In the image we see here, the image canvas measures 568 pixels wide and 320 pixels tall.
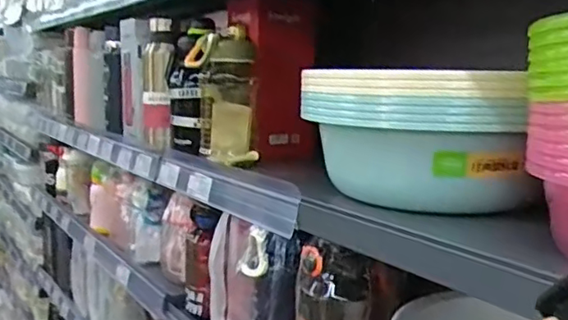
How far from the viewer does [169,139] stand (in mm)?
1060

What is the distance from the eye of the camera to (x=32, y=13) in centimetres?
200.0

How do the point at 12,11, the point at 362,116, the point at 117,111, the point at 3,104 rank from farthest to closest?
the point at 3,104
the point at 12,11
the point at 117,111
the point at 362,116

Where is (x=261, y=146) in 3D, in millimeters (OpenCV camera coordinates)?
(-35, -21, 944)

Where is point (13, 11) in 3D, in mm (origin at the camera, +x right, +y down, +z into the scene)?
(-1026, -562, 2282)

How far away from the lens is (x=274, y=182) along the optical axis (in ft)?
3.039

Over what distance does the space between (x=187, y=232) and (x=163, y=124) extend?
20.3 cm

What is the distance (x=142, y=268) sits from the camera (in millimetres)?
1242

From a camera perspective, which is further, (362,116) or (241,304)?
(241,304)

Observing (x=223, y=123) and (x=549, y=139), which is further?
(x=223, y=123)

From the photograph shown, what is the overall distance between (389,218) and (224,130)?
29.2cm

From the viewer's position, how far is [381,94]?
635 millimetres

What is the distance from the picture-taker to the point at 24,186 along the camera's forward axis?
8.538 feet

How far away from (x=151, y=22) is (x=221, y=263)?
471 mm

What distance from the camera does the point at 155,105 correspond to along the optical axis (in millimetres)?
1085

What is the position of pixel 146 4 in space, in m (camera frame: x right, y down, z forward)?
(-0.243, -0.275, 1.065)

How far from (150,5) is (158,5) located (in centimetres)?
1.5

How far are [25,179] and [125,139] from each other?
1427 millimetres

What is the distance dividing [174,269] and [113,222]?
15.21 inches

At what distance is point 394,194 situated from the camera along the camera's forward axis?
0.740 m

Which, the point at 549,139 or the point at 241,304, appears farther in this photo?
the point at 241,304

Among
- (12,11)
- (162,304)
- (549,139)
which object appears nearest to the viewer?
(549,139)

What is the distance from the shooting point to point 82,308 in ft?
5.611
